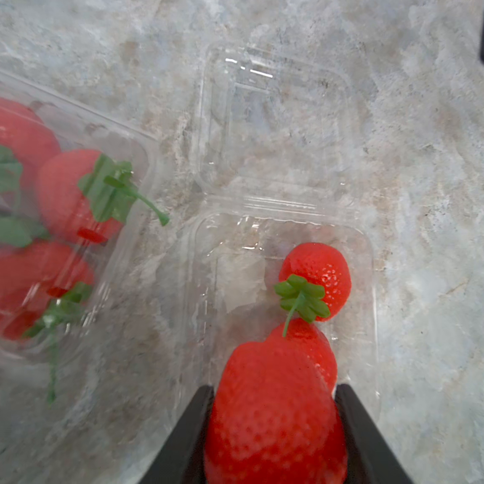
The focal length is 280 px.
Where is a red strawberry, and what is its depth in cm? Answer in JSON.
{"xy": [276, 435], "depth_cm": 7.1}
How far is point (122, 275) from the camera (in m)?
0.15
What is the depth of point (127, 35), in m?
0.17
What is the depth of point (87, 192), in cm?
11.5
